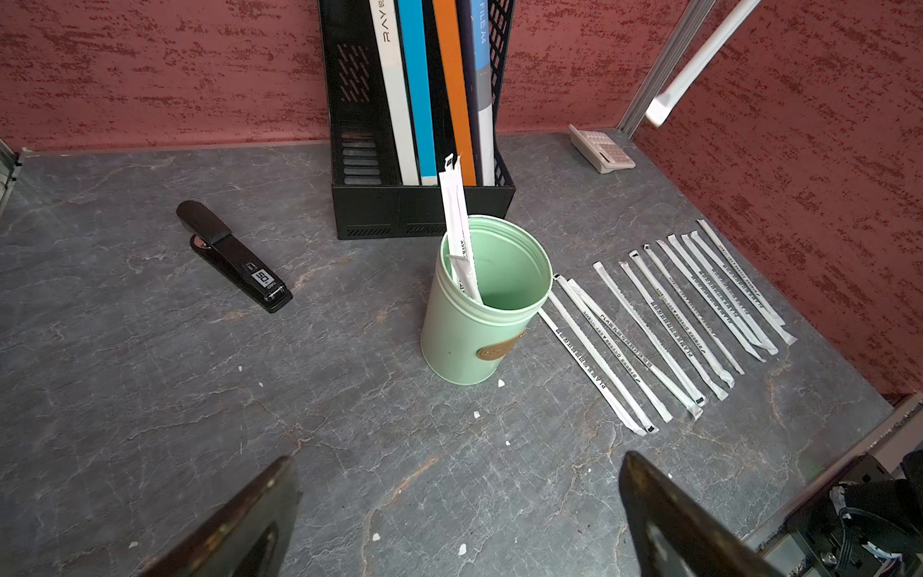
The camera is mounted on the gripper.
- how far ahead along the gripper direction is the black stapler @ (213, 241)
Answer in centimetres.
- Measured along the approach axis, the fingertips are short of the black stapler @ (213, 241) by 28.2cm.
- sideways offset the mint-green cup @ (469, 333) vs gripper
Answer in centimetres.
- The sideways correction needed to align the end effector with the mint-green cup @ (469, 333) is 1.0cm to the right.
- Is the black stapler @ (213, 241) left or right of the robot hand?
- Compared with the jaws, the black stapler @ (213, 241) is off to the left.
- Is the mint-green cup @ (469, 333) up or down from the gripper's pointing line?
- In gripper coordinates, the vertical direction toward the mint-green cup @ (469, 333) is down.
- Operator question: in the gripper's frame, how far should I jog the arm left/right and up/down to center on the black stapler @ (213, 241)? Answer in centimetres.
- In gripper coordinates, pointing the fingers straight at the black stapler @ (213, 241) calls for a shift of 27.3cm to the left and 3.4cm down.
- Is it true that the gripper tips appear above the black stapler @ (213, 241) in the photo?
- No.
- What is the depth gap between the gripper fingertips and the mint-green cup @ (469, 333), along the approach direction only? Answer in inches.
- Ignoring sideways offset, the mint-green cup @ (469, 333) is ahead of the fingertips along the tool axis by 7.0in.
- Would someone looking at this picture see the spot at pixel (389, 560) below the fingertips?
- Yes.
